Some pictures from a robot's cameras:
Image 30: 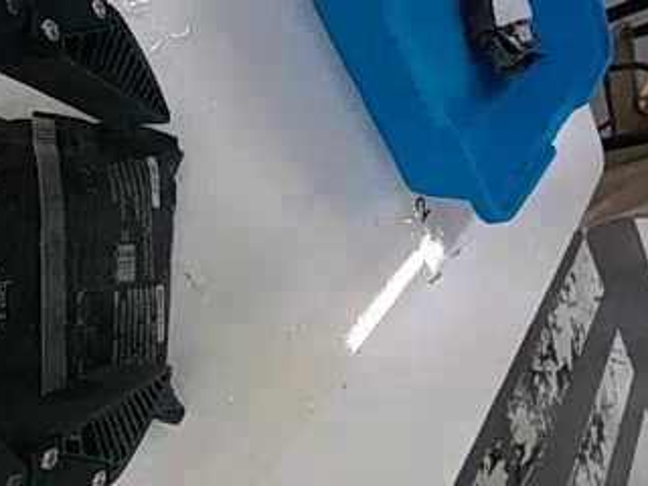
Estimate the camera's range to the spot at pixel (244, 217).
about 252 mm
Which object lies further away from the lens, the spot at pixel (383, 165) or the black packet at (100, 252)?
the spot at pixel (383, 165)
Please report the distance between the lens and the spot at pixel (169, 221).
about 217 mm
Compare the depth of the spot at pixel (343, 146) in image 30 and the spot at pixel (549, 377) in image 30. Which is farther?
the spot at pixel (549, 377) in image 30
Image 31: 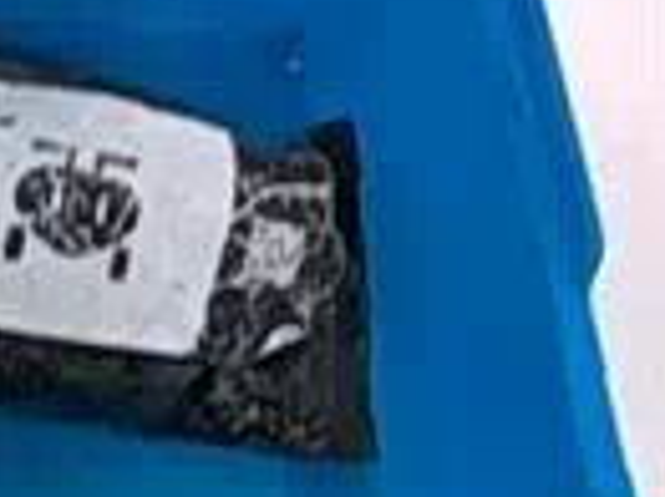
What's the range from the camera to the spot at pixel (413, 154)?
about 303 mm
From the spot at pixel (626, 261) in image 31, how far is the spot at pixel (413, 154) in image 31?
about 131 mm
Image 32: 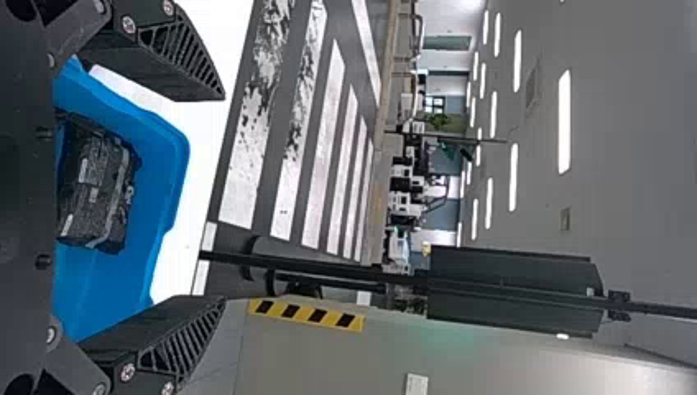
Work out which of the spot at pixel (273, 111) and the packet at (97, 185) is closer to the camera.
the packet at (97, 185)
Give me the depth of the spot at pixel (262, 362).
about 2329 mm
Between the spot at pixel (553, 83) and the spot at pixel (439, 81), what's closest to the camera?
the spot at pixel (553, 83)
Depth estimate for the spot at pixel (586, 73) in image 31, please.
about 414 mm
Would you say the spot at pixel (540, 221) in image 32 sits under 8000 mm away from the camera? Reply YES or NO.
YES
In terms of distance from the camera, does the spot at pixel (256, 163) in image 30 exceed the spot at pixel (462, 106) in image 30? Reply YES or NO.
NO
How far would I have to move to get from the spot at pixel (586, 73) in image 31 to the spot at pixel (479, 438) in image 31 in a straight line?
about 180 mm
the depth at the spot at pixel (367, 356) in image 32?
about 2231 mm
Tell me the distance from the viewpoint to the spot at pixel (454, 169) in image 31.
about 294 mm
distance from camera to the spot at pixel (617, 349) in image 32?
about 2372 mm
